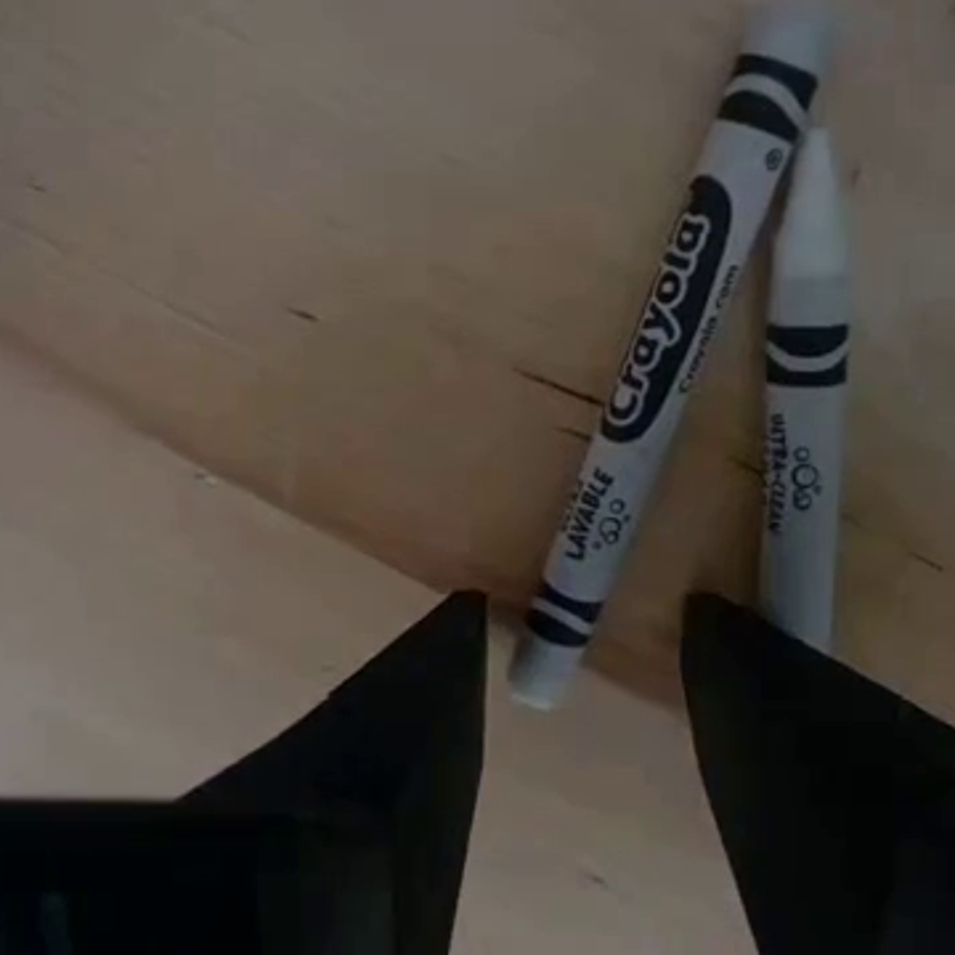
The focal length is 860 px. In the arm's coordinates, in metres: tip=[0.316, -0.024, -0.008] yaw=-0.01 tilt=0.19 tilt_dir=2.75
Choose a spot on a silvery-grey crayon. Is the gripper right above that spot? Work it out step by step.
Silvery-grey crayon: pixel (643, 375)
Where the gripper would land: (597, 635)
Error right in the picture ≈ 0.005 m
Error up in the picture ≈ 0.034 m
Picture right, in the arm's axes = (cos(yaw), sin(yaw)) = (cos(-0.01), sin(-0.01)) = (1.000, -0.010)
Picture up, in the arm's axes = (-sin(yaw), cos(yaw)) = (0.010, 1.000)
Move = error right × picture right + error up × picture up = 0.005 × (1.000, -0.010) + 0.034 × (0.010, 1.000) = (0.005, 0.034) m
New position = tip + move = (0.316, -0.024) + (0.005, 0.034) = (0.321, 0.010) m
Length of the move = √(0.005² + 0.034²) = 0.034 m
Lined up (within 0.02 m)? 0.034 ≥ 0.02, so no
